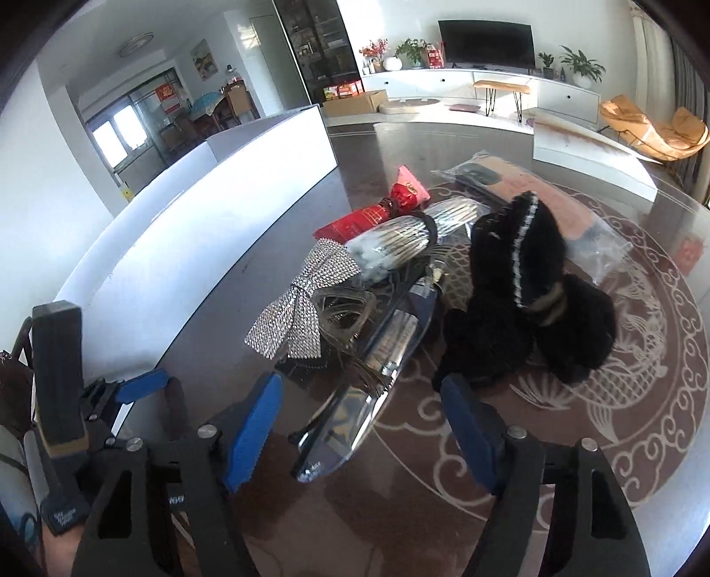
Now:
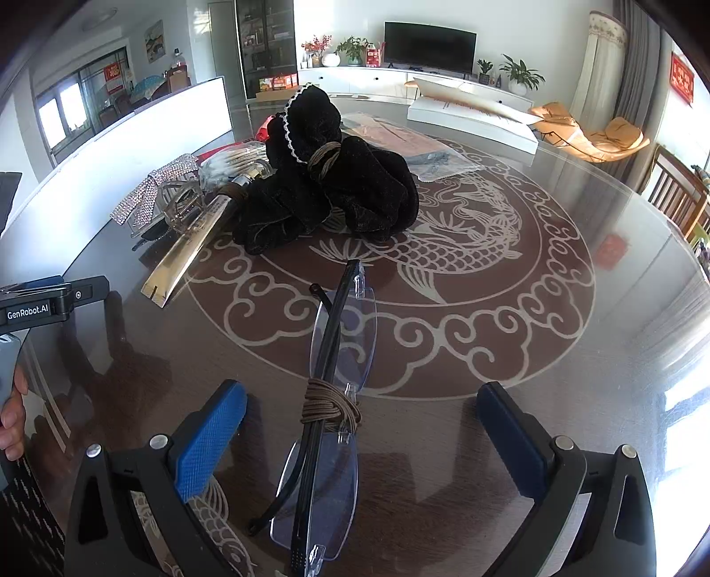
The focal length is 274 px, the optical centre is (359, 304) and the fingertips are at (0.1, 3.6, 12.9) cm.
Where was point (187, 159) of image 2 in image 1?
[337, 252]
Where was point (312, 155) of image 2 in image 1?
[538, 302]
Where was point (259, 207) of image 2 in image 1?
[470, 355]
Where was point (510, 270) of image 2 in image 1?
[659, 392]
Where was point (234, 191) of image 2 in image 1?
[418, 307]
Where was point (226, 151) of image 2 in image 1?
[375, 231]
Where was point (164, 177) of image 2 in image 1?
[317, 285]
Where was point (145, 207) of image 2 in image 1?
[302, 337]
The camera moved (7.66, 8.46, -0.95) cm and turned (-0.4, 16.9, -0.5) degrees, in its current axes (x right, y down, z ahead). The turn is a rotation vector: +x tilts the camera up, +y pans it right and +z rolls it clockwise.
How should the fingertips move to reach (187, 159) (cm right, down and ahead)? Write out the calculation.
Same point in image 1: (337, 252)
Lens distortion: too large to triangulate
Estimated depth: about 16.8 cm
Right of the camera: about -14.2 cm
Down from the camera: about -12.0 cm
Offset = (right, down, depth) - fingertips = (-14.2, -12.0, 16.8) - (0.1, 3.6, 12.9) = (-14.3, -15.6, 3.9) cm
Would closing now pinch that exact spot? no
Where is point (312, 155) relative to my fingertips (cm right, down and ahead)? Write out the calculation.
Same point in image 1: (538, 302)
Lens distortion: too large to triangulate
Estimated depth: about 13.8 cm
Right of the camera: about -2.7 cm
Down from the camera: about -8.5 cm
Offset = (right, down, depth) - fingertips = (-2.7, -8.5, 13.8) - (0.1, 3.6, 12.9) = (-2.8, -12.1, 0.9) cm
Would closing now pinch that exact spot? no
